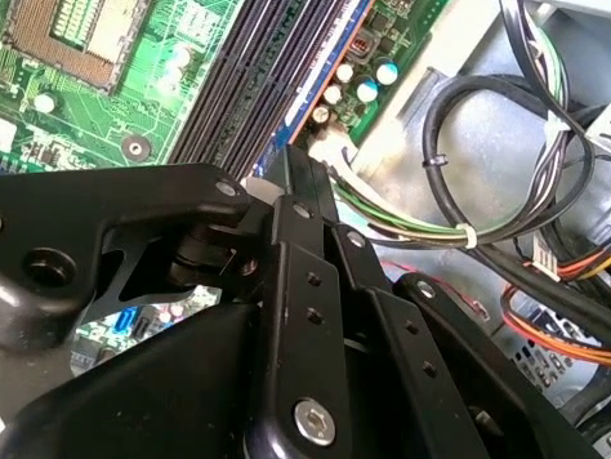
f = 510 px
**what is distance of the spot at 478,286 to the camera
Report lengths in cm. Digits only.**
27.3

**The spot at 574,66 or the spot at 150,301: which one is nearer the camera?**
spot at 150,301

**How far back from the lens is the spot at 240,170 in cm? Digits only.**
21.0

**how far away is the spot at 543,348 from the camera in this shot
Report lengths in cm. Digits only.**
28.1

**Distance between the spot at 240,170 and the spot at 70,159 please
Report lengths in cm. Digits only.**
7.1

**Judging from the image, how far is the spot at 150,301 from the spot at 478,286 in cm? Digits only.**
20.6

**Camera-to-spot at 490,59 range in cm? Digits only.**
21.5

